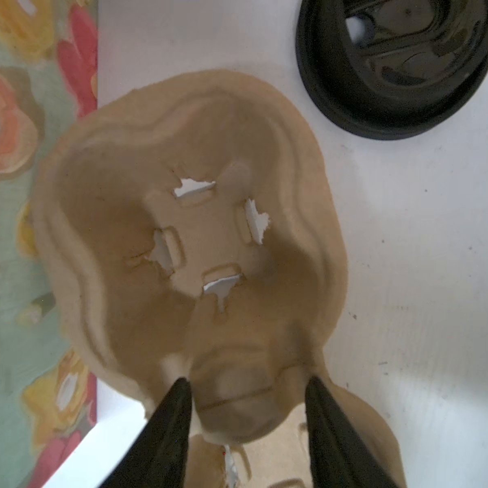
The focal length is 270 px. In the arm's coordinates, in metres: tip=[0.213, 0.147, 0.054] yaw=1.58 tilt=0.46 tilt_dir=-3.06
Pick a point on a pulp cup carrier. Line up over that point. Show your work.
Pulp cup carrier: at (195, 236)
Where the gripper would land: (245, 393)
Gap right in the picture ≈ -0.027 m
Gap up in the picture ≈ 0.051 m
Picture right, in the arm's axes = (cos(yaw), sin(yaw)) = (cos(1.58), sin(1.58)) = (-0.009, 1.000)
Picture up, in the arm's axes = (-sin(yaw), cos(yaw)) = (-1.000, -0.009)
Move = gap right * picture right + gap up * picture up = -0.027 * (-0.009, 1.000) + 0.051 * (-1.000, -0.009) = (-0.051, -0.027) m
Goal = tip + move = (0.213, 0.147) + (-0.051, -0.027) = (0.162, 0.120) m
Distance to move = sqrt((-0.051)^2 + (-0.027)^2) = 0.058 m
Lined up before moving (within 0.02 m)? 0.058 >= 0.02, so no
